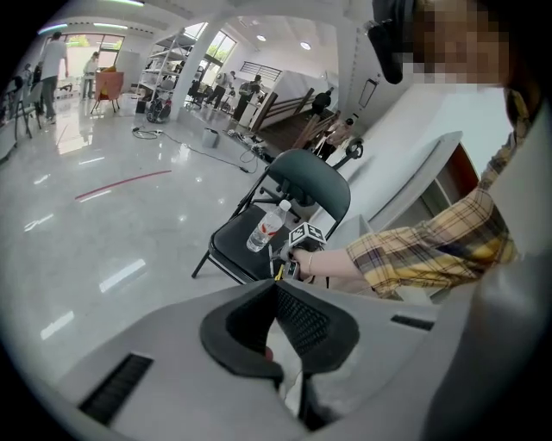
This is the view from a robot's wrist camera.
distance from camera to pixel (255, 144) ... 192.6 centimetres
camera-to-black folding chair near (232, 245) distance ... 43.1 centimetres
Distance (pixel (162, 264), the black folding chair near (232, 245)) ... 50.3 centimetres
